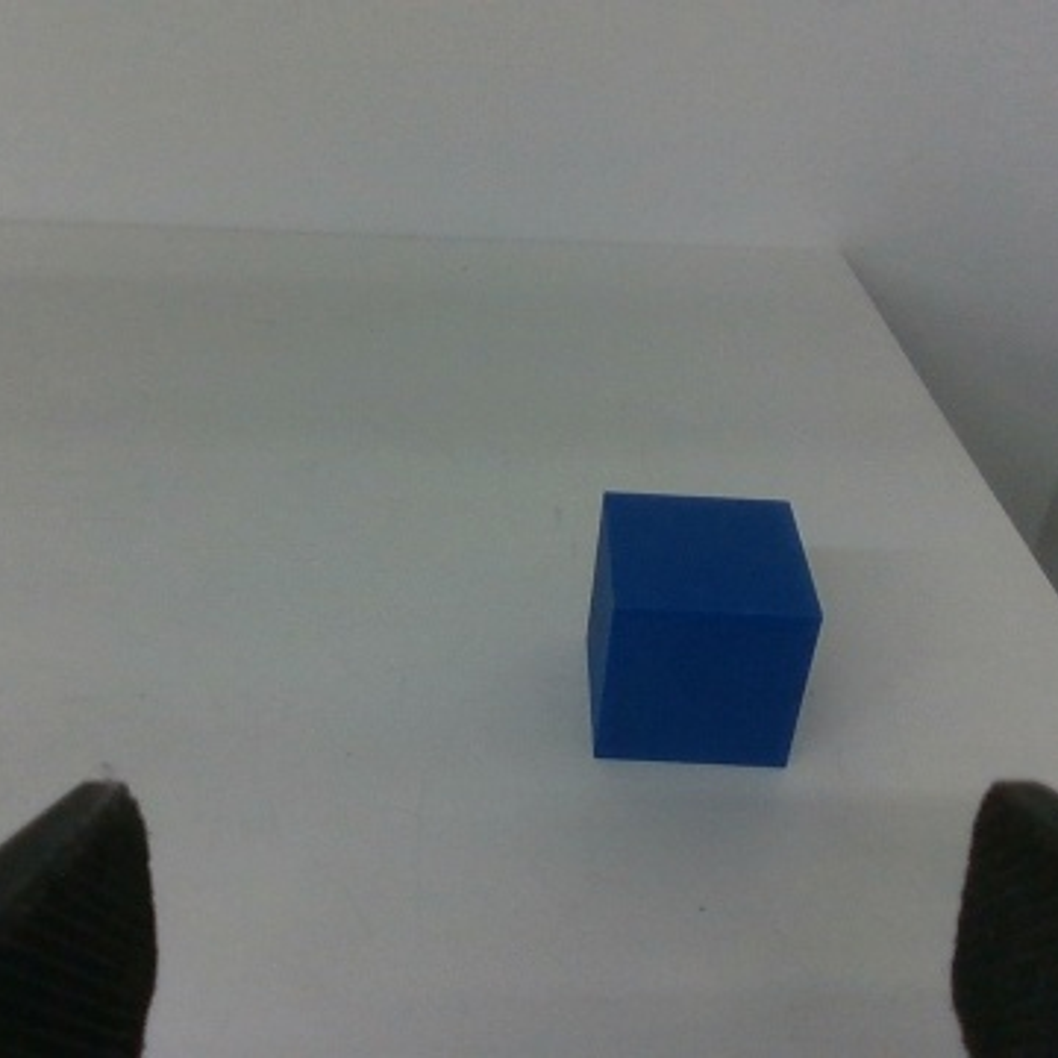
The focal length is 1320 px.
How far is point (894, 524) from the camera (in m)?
0.433
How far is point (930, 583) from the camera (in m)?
0.406
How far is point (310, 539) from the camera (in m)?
0.407
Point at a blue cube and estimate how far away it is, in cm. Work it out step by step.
Location: (703, 624)
Edge pixels: (697, 761), (712, 497)
Apparent size = sqrt((712 - 697)**2 + (761 - 497)**2) = 264 px
True size ~ 6.7 cm
Distance = focal length * true size / apparent size = 1320 * 6.7 / 264 = 33.5 cm
